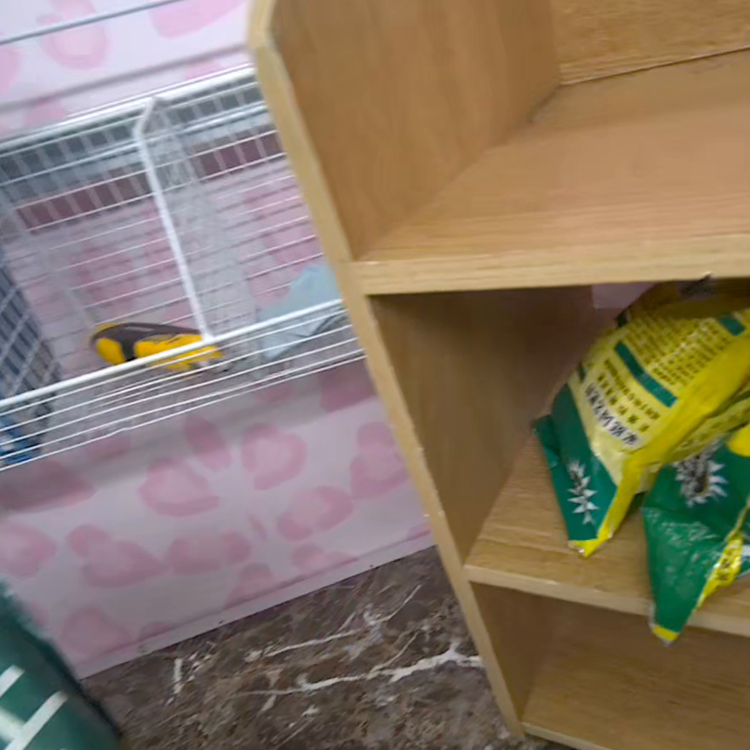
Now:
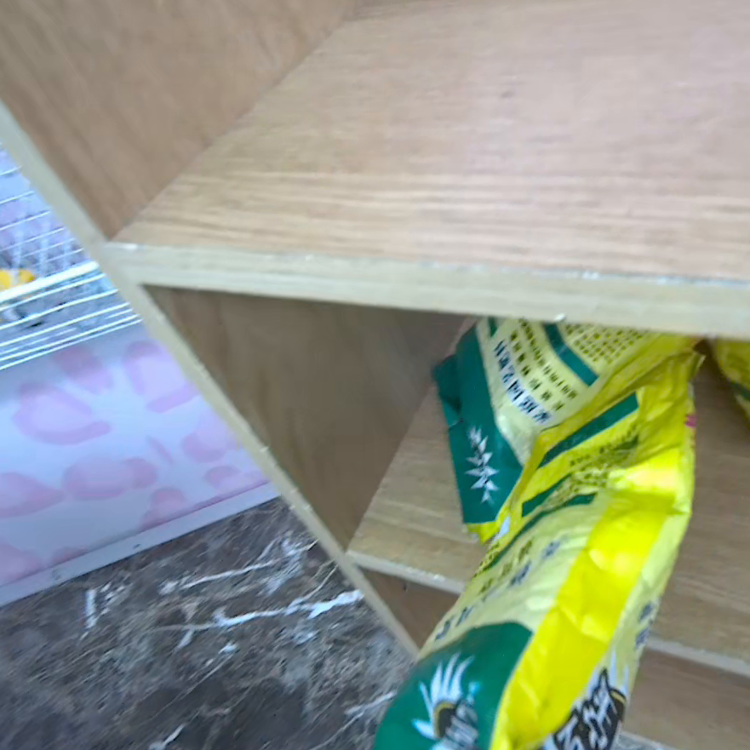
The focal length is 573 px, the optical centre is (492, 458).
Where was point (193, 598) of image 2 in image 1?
[277, 665]
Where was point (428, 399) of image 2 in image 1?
[529, 445]
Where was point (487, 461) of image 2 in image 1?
[586, 485]
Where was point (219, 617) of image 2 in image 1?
[301, 683]
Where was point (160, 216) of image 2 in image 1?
[390, 246]
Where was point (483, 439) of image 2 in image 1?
[580, 467]
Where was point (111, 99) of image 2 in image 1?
[367, 169]
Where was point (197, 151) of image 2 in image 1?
[404, 213]
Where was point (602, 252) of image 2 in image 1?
[738, 224]
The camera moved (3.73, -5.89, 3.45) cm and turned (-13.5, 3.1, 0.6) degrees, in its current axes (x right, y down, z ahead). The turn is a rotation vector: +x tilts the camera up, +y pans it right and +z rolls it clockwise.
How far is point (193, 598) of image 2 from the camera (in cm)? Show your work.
Match in image 1: (277, 665)
Lens distortion: small, but non-square pixels can throw off triangulation
Depth by eye ≈ 48.2 cm
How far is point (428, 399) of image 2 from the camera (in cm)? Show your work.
Match in image 1: (529, 445)
Lens distortion: small
With the camera's turn undone = (529, 445) rotated by (13.5, -3.1, -0.6) degrees = (498, 307)
Parallax in y = 307 - 399 = -92 px
Pixels from centre = 307 - 458 = -151 px
Depth = (focal length × move down - pixels from centre × move ahead) / parallax = (573 × (-5.89) - (-151) × 3.45) / (-92) = (-3374.97 - (-520.95)) / (-92) = -2854.02 / (-92) = 31.0 cm
